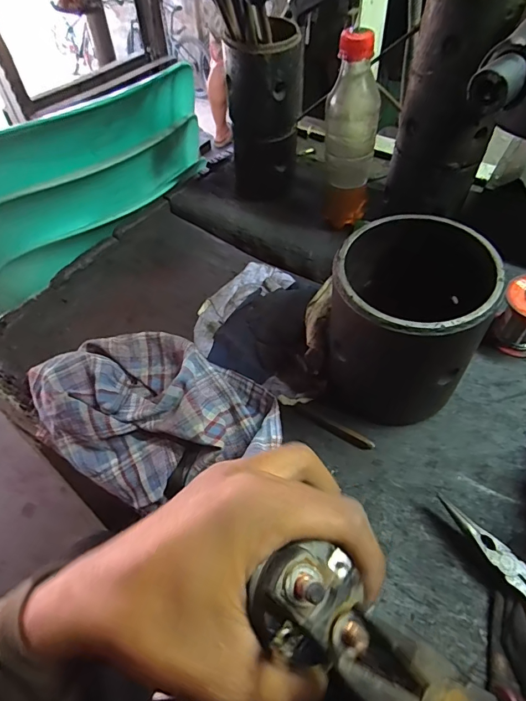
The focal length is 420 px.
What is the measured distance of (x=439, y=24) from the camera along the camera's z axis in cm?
34.7

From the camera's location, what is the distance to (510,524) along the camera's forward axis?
0.299 meters

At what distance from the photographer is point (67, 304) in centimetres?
45.6

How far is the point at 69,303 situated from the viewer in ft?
1.499

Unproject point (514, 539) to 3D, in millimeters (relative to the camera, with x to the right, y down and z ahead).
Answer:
(177, 132, 292)

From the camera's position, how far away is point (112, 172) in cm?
53.4

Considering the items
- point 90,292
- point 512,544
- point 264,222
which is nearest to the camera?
point 512,544

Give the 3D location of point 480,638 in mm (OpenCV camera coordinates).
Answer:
(135, 178, 257)

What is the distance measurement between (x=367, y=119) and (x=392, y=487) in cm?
35.1

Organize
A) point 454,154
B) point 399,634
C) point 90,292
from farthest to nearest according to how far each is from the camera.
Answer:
point 90,292
point 454,154
point 399,634

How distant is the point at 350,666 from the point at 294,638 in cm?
2.5

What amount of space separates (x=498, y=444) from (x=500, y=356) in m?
0.092

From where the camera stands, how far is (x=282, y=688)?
0.161m

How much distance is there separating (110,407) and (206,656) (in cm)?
22.6

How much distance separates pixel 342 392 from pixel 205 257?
23.8cm

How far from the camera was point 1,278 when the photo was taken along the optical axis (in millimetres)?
538

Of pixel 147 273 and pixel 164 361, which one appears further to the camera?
pixel 147 273

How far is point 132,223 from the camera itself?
0.525 metres

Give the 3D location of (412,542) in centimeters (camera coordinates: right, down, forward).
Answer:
(10.7, 13.7, 29.7)

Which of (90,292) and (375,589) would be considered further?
(90,292)

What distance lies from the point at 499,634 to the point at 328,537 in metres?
0.171

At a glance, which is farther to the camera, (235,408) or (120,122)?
(120,122)

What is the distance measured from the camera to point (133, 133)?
1.801 feet
